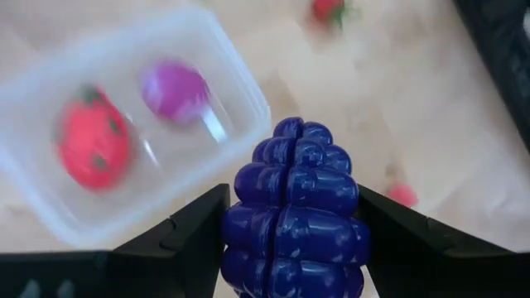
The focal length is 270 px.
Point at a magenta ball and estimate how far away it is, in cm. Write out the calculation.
Location: (175, 93)
Edge pixels: (142, 92), (209, 92)
Span in pixels = 209 − 142 = 67 px
Real span ≈ 5.1 cm
Distance from the camera = focal length × real span / span in pixels = 270 × 5.1 / 67 = 20.6 cm
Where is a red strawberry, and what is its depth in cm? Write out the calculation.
Location: (93, 141)
Edge pixels: (65, 112), (123, 171)
Span in pixels = √((123 − 65)² + (171 − 112)²) = 83 px
Real span ≈ 6.0 cm
Distance from the camera = focal length × real span / span in pixels = 270 × 6.0 / 83 = 19.5 cm
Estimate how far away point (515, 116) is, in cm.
37.0
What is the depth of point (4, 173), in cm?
20.7
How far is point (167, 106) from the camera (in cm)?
20.3
